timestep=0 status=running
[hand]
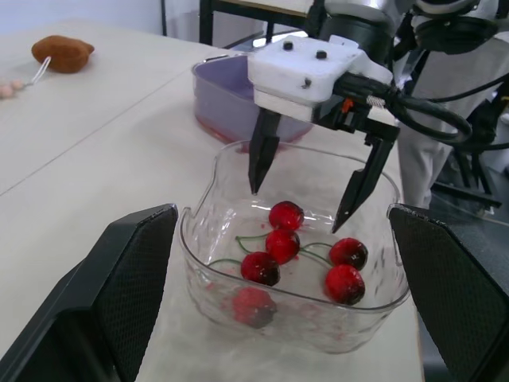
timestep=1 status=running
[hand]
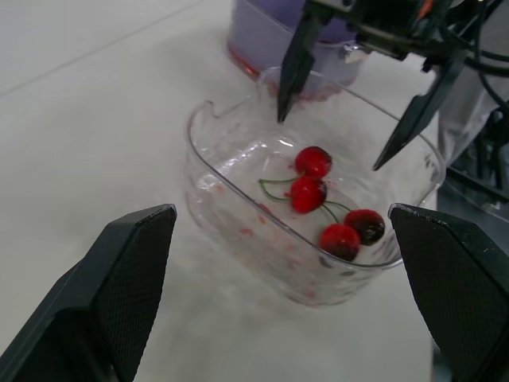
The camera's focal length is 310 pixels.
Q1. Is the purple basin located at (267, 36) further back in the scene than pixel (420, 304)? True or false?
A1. true

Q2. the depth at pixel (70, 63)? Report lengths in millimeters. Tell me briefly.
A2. 295 mm from the camera.

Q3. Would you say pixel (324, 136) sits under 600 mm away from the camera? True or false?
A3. true

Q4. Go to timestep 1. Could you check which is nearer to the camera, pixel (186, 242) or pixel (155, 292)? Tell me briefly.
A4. The nearer one is pixel (155, 292).

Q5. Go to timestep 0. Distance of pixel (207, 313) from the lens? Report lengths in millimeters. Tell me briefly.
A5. It's 214 mm away.

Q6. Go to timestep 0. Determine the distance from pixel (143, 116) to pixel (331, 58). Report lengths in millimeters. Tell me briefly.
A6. 340 mm

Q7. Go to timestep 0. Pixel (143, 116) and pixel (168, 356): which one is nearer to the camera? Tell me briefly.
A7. Pixel (168, 356) is closer to the camera.

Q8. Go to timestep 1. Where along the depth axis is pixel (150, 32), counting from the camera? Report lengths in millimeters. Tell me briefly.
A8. 367 mm or so.

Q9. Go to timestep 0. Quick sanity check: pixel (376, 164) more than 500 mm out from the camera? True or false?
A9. false

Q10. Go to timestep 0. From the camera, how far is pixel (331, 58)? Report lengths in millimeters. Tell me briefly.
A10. That's 151 mm.

